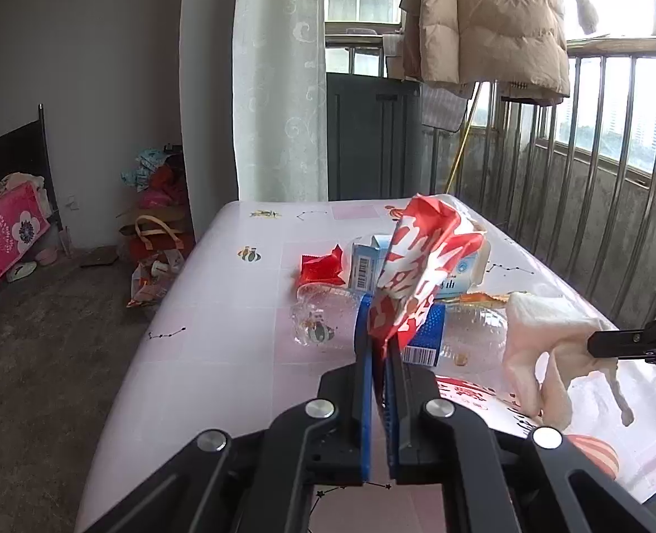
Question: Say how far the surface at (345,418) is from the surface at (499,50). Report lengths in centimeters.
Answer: around 105.7 cm

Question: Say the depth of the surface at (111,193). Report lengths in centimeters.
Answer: around 164.5 cm

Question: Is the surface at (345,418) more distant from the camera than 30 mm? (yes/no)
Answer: yes

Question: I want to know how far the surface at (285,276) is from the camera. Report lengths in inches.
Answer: around 19.6 in

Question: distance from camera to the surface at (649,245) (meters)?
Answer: around 0.721 m

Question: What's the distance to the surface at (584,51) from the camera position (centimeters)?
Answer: around 79.7 cm

